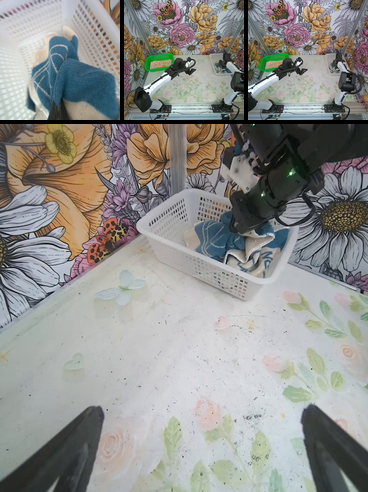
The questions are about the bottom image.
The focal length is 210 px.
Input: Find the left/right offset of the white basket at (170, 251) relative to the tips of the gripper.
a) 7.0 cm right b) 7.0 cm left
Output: b)
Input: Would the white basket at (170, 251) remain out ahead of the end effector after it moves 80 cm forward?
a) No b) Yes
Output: a)
